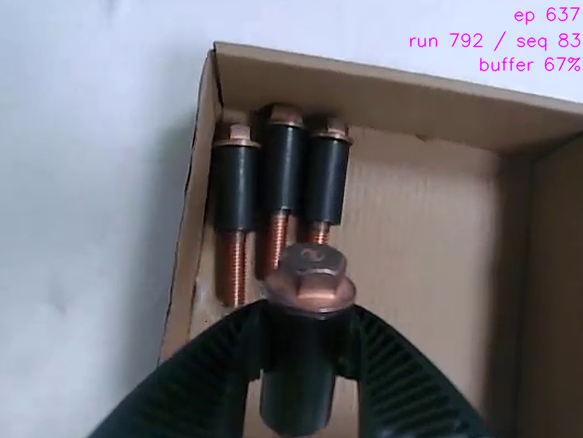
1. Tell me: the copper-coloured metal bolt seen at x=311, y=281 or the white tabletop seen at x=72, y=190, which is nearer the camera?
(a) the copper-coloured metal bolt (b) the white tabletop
(a)
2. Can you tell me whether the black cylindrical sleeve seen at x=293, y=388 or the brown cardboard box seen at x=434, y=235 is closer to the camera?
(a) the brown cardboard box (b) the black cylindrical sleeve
(b)
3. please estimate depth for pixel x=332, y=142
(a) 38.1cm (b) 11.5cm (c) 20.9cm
(c)
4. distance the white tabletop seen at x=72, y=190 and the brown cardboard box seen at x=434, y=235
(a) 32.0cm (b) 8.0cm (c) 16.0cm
(c)
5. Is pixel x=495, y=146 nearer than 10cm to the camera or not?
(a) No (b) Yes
(a)
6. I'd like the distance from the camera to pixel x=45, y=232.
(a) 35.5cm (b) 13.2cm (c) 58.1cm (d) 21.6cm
(d)
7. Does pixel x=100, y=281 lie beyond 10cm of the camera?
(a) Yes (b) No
(a)
